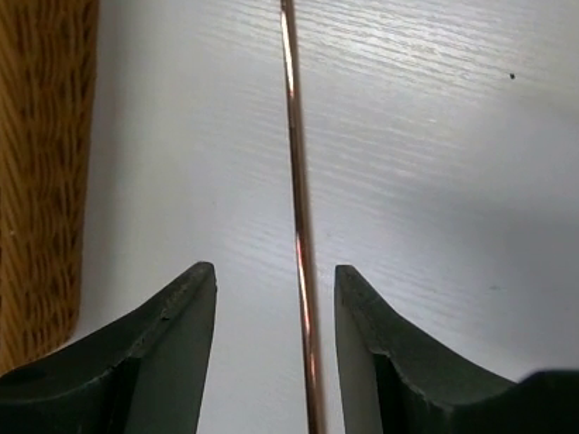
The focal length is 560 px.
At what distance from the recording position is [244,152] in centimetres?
26.0

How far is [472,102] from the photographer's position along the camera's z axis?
20.7cm

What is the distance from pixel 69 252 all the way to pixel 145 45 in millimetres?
129

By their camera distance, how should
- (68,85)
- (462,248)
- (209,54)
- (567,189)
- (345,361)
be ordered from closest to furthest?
(345,361) < (567,189) < (462,248) < (209,54) < (68,85)

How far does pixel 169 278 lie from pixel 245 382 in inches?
2.74

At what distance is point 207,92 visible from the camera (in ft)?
0.85

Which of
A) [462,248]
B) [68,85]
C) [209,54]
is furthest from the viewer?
[68,85]

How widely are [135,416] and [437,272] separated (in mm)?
176

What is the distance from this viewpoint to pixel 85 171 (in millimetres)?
309

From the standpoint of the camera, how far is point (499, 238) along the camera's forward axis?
0.22 m

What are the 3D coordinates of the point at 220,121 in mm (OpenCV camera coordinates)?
(-33, -45, 262)

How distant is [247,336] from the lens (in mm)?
289

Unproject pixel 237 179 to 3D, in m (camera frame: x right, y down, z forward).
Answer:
(-0.025, -0.018, 0.266)

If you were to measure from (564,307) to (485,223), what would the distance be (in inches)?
1.72

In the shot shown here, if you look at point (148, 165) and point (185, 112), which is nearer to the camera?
point (185, 112)

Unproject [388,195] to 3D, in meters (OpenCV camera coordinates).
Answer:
(0.041, -0.009, 0.232)

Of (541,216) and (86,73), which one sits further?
(86,73)

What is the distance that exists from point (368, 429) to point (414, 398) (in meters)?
0.02

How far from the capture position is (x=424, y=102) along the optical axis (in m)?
0.21

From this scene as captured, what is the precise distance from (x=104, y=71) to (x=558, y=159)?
0.22 metres

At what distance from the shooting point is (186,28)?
256 mm

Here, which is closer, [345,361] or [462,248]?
[345,361]

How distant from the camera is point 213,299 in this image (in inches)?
5.68
